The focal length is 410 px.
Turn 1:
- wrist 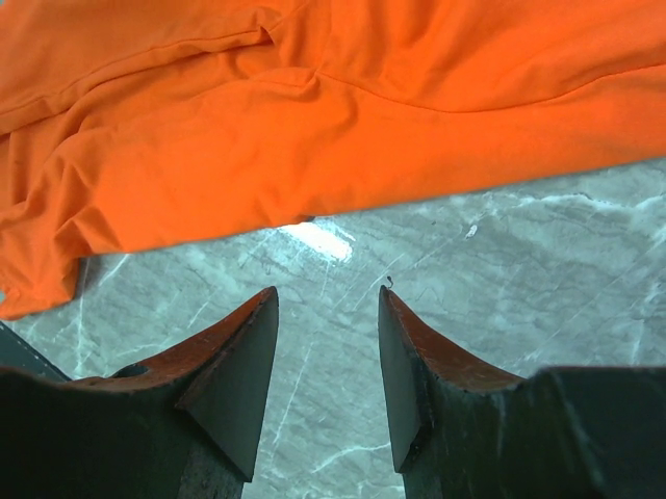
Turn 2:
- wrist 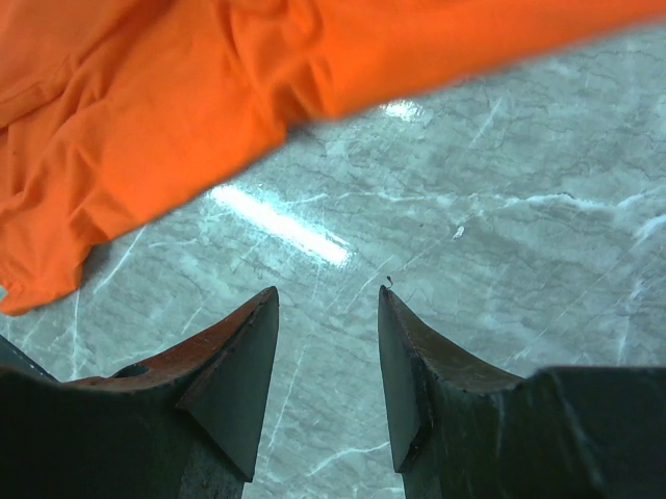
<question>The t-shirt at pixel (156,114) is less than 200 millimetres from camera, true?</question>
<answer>No.</answer>
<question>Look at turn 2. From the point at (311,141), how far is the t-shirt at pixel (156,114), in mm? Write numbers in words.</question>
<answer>One hundred twenty millimetres.</answer>
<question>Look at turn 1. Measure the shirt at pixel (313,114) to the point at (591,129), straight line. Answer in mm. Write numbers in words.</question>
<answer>One hundred forty-two millimetres.</answer>
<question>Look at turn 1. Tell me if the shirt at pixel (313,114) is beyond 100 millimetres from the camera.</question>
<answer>Yes.</answer>
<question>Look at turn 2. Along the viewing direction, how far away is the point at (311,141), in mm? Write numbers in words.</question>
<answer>Two hundred fifty-three millimetres.</answer>
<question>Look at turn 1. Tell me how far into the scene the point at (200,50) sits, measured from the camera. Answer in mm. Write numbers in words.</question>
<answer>Two hundred sixty-one millimetres.</answer>
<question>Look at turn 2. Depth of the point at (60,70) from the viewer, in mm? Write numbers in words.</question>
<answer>Three hundred twelve millimetres.</answer>
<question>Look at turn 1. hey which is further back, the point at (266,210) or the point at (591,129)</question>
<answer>The point at (266,210).</answer>
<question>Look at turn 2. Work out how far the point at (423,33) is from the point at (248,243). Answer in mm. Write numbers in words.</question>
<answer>One hundred sixty-six millimetres.</answer>
